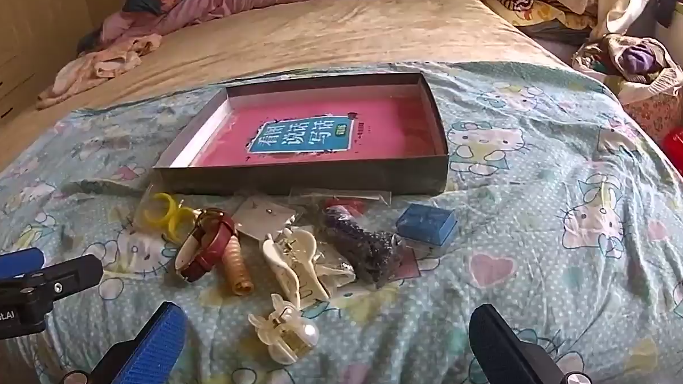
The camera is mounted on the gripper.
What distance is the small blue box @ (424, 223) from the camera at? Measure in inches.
10.6 inches.
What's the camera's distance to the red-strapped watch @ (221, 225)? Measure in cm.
Looks like 29.2 centimeters.
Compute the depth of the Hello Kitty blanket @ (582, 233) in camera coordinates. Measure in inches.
9.9 inches from the camera.
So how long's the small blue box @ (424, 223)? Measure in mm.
around 48 millimeters
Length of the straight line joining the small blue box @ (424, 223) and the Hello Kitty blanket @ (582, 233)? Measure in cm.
Estimated: 15.2 centimeters.
